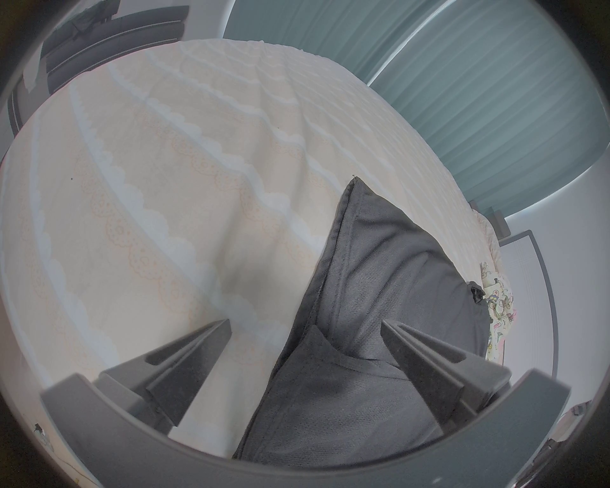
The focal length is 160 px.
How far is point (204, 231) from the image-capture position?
97 millimetres

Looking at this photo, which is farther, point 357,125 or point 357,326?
point 357,125

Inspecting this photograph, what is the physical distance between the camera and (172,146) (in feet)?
0.337

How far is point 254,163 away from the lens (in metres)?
0.134

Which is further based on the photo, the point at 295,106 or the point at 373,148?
the point at 373,148

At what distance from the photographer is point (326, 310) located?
112 mm

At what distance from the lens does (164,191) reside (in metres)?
0.091

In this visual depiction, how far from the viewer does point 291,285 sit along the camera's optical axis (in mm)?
113

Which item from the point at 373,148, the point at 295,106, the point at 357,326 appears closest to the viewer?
the point at 357,326

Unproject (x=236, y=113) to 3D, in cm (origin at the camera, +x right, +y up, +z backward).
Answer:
(-7.6, 14.7, -14.7)

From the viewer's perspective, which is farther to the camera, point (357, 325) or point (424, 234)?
point (424, 234)

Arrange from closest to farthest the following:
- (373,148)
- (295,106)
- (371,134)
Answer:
(295,106), (373,148), (371,134)

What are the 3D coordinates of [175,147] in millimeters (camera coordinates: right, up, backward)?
(-108, 81, -104)

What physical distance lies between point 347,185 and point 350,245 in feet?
0.264

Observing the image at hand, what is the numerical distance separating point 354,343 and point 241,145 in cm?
19.5

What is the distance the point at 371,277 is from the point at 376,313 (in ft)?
0.106

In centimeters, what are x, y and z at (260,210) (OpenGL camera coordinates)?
(-3.3, 2.5, -12.1)

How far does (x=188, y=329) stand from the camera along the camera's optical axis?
0.074 metres

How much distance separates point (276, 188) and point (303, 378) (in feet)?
0.467

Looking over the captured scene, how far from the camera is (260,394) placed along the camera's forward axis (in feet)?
0.252

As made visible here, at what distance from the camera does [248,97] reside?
0.550ft

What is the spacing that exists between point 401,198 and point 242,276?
0.865 feet

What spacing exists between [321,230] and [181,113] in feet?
0.620
